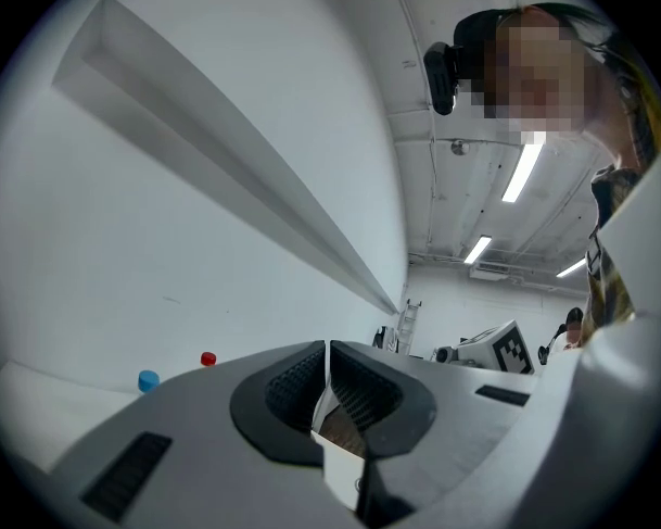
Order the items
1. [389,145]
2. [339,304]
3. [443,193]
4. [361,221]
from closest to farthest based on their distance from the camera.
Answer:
[361,221] → [339,304] → [389,145] → [443,193]

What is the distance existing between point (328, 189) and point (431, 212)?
2808 millimetres

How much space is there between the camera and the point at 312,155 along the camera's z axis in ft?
1.48

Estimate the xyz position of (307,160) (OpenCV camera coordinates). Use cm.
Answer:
(-6.7, -31.1, 43.7)

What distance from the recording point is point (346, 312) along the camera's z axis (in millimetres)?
1300

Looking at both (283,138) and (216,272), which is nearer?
(283,138)

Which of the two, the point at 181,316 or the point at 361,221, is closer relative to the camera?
the point at 181,316

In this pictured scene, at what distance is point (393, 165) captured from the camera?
1600 mm

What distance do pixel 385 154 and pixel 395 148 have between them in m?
0.71

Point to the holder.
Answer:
(342,473)

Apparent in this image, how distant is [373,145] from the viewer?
96.6 cm

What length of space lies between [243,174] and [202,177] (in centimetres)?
13.2

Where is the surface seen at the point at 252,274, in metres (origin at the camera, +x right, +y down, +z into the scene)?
(-0.267, 0.034, 0.529)

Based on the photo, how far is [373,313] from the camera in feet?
7.05

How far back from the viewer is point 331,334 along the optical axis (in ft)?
3.63

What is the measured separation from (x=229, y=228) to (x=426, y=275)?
5.34 m

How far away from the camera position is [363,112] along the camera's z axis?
30.35 inches

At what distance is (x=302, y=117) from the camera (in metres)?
0.39
